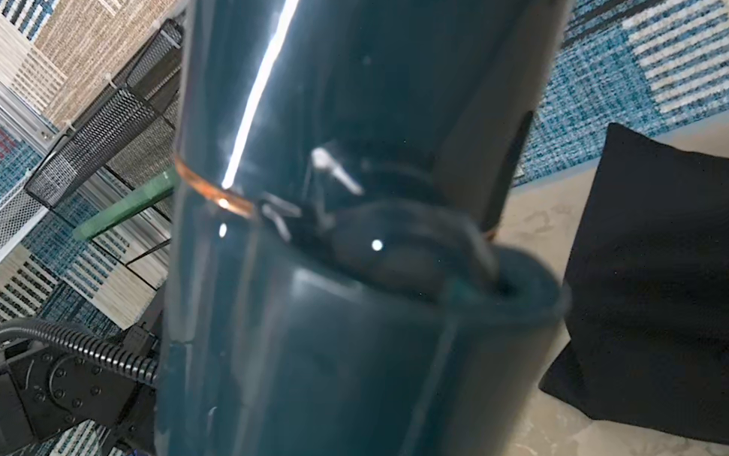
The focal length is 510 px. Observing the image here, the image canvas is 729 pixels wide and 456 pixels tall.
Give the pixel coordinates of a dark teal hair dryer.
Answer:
(332,283)

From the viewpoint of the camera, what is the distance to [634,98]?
22.76 inches

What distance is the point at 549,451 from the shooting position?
1.332ft

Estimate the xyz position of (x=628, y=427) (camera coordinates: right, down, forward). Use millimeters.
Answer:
(181, 132, 389)

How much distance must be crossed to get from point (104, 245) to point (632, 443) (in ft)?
2.729

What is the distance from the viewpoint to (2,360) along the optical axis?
12.76 inches

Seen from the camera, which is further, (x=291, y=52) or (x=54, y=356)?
(x=54, y=356)

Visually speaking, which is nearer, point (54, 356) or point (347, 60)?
point (347, 60)

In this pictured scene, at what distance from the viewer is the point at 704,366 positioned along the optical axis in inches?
13.02

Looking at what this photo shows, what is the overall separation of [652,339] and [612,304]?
0.032 metres

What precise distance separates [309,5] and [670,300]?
14.35 inches

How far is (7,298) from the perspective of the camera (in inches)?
28.42

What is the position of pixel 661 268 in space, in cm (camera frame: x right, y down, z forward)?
(18.3, 2.5, 35.6)

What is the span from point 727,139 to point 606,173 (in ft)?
0.548

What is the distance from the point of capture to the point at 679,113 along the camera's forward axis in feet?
1.896

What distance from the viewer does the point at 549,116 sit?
614 millimetres

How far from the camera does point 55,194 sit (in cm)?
70.6

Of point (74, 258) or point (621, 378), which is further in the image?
point (74, 258)
